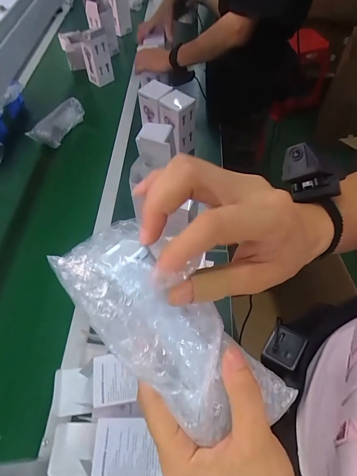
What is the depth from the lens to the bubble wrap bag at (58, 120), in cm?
97.1
